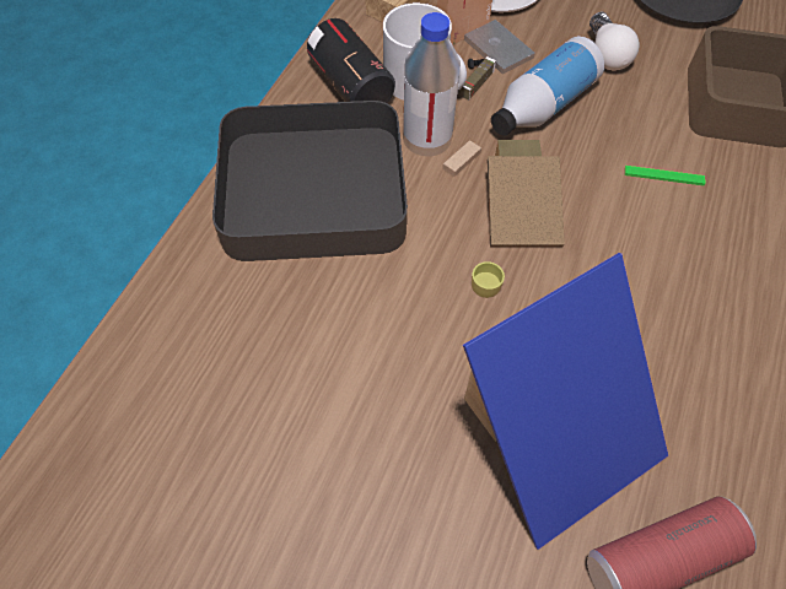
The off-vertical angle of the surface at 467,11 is 0°.
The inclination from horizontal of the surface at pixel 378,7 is 90°.
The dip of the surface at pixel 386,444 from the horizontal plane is 0°.
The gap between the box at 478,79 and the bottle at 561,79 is 4.6 cm.
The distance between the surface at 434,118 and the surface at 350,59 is 13.9 cm.
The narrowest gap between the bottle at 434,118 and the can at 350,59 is 3.7 cm.
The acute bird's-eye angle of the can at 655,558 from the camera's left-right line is 21°.
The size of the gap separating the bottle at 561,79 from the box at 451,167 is 2.8 cm.
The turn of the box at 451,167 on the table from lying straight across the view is 48°.
